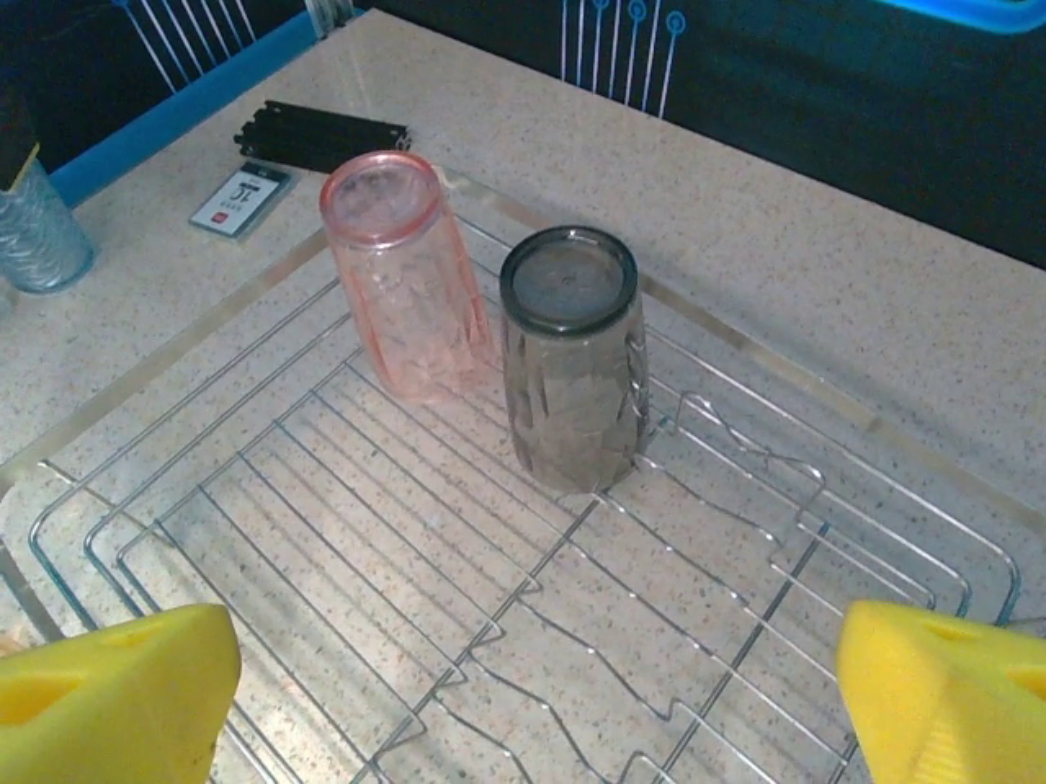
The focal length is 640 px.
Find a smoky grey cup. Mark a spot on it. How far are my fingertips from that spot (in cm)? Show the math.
Where the fingertips would meet: at (534, 636), depth: about 9.3 cm
Smoky grey cup: at (572, 360), depth: about 27.5 cm
Ahead = object depth - fingertip depth = 27.5 - 9.3 = 18.2 cm
Right of the fingertips: about 1.9 cm
Down from the fingertips: about -5.1 cm
Straight-line distance = sqrt(ahead^2 + right^2 + down^2) = sqrt(18.2^2 + 1.9^2 + (-5.1)^2) = 19.0 cm
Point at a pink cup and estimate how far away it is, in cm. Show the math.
Location: (404, 276)
Opposite edges: (346, 297), (468, 256)
Size in the image = sqrt((468 - 346)^2 + (297 - 256)^2) = 129 px
Real size: about 6.9 cm
Depth = focal length * real size / size in the image = 640 * 6.9 / 129 = 34.2 cm
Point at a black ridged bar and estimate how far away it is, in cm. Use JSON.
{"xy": [319, 136], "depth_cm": 57.3}
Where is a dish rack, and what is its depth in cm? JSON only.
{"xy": [491, 554], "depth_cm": 38.4}
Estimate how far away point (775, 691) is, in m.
0.34
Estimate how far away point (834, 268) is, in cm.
48.5
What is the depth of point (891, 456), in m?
0.41
